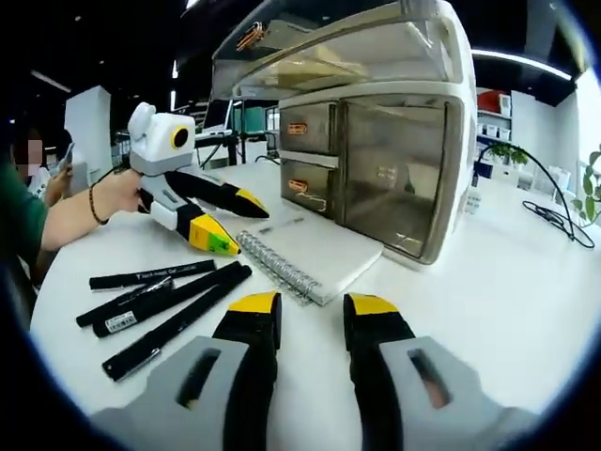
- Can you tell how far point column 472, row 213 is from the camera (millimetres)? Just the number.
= 238
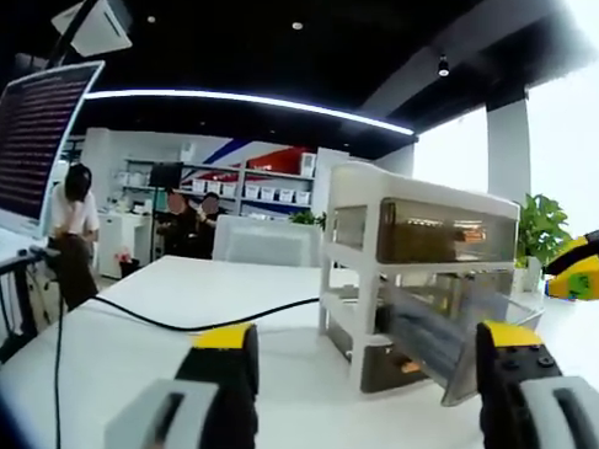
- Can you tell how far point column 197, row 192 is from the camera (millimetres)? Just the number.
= 4929
